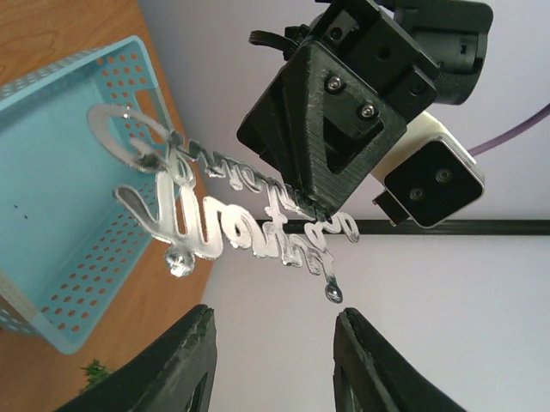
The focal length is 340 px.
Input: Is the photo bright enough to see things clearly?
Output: Yes, the lighting is soft but the main objects are clear enough to see.
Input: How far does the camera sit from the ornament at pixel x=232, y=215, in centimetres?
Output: 9.1
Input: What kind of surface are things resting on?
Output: A brown, wood-look surface
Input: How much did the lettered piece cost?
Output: I can't tell its price from the photo.
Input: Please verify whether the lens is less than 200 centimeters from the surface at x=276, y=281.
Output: yes
